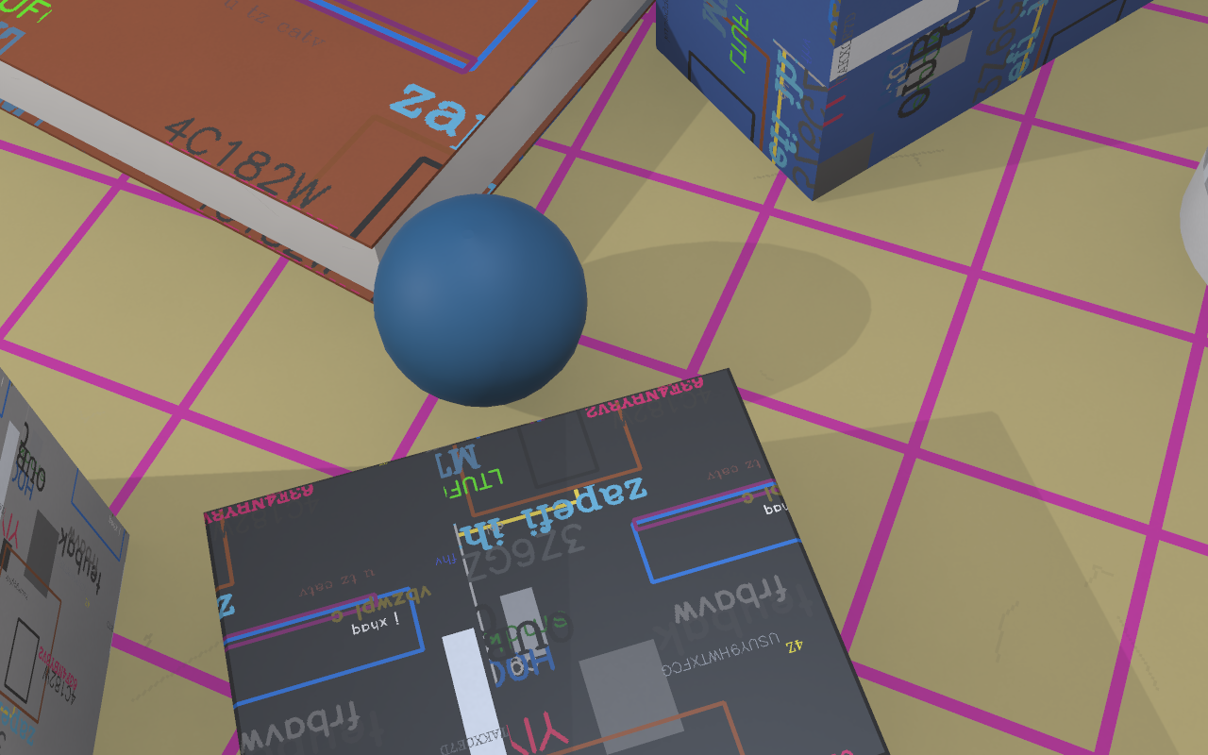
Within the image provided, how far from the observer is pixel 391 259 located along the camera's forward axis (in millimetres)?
242

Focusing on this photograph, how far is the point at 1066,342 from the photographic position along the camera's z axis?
26.7 cm

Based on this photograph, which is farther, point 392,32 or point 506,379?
point 392,32

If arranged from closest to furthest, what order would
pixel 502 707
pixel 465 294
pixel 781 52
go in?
pixel 502 707 < pixel 465 294 < pixel 781 52

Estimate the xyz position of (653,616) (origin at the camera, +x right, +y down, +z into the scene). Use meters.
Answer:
(0.008, 0.037, 0.209)

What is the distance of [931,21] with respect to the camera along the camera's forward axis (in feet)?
0.865

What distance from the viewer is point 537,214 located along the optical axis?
0.247 meters

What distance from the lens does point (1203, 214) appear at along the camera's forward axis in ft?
0.881

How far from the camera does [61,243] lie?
0.953 ft

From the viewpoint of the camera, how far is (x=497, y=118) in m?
0.283

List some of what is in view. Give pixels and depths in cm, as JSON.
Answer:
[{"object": "ball", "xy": [479, 300], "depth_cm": 23.4}]

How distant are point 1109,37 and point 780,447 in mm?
134

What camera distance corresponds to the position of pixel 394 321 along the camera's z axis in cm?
24.0

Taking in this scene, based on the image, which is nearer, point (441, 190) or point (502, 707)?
point (502, 707)

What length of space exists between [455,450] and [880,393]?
87mm

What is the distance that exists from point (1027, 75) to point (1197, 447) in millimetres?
98

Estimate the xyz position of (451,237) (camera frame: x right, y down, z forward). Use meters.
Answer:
(-0.027, -0.024, 0.237)

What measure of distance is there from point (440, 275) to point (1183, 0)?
0.196 m
